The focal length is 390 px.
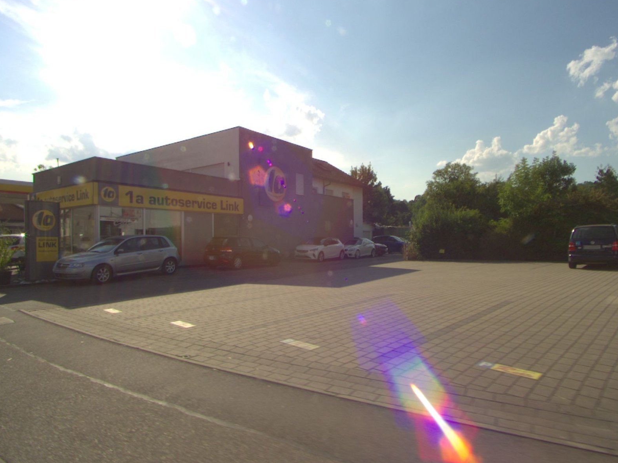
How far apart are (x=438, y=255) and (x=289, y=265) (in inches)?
350

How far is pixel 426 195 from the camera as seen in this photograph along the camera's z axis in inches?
1200

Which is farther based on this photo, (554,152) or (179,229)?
(554,152)

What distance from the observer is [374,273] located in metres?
15.3

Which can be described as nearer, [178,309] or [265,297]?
[178,309]

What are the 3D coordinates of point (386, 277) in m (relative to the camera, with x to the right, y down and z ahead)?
(2.70, 1.56, 13.34)

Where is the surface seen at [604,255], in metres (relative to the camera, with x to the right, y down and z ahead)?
(10.65, 0.83, 13.62)

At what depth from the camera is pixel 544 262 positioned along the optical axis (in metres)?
18.9

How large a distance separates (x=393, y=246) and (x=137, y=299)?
2780cm

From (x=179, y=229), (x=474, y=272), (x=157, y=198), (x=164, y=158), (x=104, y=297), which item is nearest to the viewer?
(x=104, y=297)

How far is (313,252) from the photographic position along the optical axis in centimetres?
2233

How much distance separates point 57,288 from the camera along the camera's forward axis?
38.4ft

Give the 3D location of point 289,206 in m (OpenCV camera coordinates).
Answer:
(-1.17, -1.45, 23.56)

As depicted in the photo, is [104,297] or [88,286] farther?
[88,286]

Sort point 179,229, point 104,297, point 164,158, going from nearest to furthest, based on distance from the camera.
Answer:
point 104,297, point 179,229, point 164,158

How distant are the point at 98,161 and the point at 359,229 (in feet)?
85.9

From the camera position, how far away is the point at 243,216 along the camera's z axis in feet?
66.9

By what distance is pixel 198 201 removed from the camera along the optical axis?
18.0m

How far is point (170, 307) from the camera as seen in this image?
8.30 m

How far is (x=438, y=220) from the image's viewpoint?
22475 mm

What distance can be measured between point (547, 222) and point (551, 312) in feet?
49.6

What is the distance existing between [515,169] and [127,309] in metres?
19.9

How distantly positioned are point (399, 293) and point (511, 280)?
14.8ft
